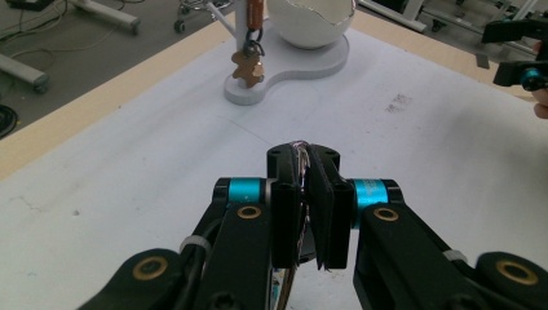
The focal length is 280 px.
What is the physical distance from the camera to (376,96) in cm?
41.2

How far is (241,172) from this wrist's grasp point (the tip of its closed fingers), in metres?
0.209

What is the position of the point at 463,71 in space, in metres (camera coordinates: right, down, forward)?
(0.341, -0.147, 0.496)

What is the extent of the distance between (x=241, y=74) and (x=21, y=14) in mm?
1979

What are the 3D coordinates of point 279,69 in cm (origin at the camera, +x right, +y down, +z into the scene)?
(1.0, -12.4, 41.0)

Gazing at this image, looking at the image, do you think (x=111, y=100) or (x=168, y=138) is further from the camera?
(x=111, y=100)

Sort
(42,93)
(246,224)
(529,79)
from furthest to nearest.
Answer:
(42,93)
(529,79)
(246,224)

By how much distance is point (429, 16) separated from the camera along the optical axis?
6.078 ft

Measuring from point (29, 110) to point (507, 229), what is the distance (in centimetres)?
158.3

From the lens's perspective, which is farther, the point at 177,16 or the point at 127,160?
the point at 177,16

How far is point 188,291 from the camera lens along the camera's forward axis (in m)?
0.056

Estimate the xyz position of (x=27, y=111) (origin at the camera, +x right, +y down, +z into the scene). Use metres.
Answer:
(-1.038, -0.179, 1.176)

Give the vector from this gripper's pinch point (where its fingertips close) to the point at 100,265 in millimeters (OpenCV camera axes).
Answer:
(-164, 93, 135)

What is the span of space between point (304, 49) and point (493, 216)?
1.097 feet

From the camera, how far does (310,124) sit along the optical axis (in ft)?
1.208

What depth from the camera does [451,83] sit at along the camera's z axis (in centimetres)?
44.6

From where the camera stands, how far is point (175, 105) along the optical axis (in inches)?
14.67

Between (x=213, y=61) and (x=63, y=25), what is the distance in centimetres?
166.6

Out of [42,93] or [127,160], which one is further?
[42,93]

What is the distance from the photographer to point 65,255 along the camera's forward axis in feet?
0.822

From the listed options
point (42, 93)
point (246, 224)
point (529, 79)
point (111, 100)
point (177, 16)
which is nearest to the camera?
point (246, 224)

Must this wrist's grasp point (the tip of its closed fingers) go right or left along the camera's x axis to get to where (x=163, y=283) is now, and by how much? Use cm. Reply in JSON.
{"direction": "left", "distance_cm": 3.1}

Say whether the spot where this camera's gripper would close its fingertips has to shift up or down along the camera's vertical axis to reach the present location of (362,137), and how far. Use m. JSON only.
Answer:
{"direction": "up", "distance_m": 0.028}

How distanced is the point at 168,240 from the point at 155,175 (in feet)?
0.258

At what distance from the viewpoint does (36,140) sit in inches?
13.35

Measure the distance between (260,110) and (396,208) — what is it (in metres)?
0.316

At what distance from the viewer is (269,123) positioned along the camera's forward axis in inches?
14.32
